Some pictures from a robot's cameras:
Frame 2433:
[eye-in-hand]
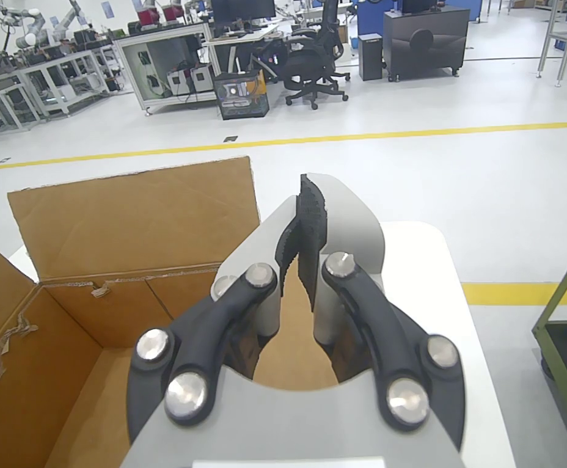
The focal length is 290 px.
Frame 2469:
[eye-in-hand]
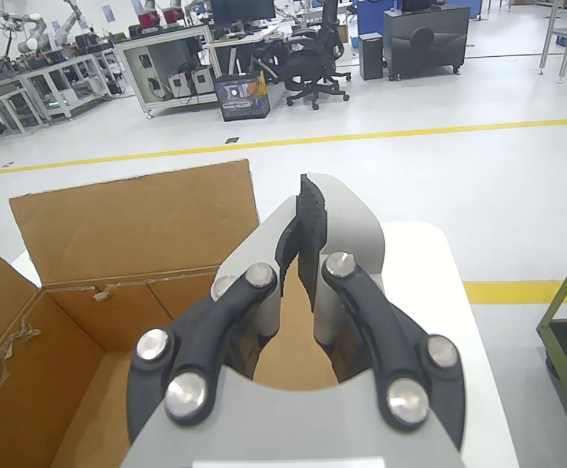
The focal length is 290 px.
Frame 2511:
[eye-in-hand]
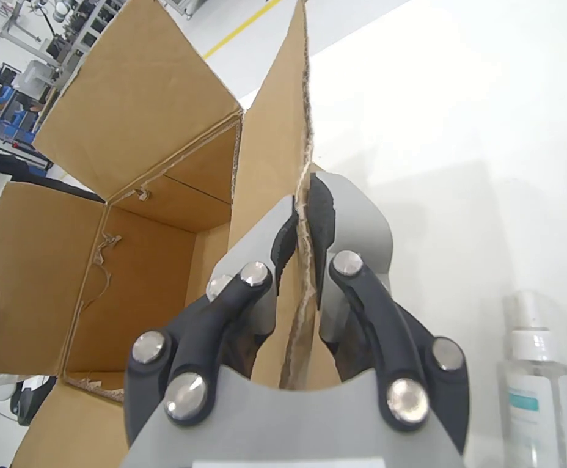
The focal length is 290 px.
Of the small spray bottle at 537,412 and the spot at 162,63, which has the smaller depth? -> The small spray bottle at 537,412 is closest.
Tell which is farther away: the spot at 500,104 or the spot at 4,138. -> the spot at 4,138
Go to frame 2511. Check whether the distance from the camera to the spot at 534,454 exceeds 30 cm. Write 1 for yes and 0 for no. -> 0
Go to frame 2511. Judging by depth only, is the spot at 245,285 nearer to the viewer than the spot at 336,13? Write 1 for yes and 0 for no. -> 1
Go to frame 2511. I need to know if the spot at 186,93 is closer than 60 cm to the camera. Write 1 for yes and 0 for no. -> 1
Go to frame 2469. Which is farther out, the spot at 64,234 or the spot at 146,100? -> The spot at 146,100 is the farther one.
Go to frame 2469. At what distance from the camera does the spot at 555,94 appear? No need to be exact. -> Roughly 215 cm from the viewpoint.
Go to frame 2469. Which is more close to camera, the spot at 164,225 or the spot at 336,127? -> Closer: the spot at 164,225
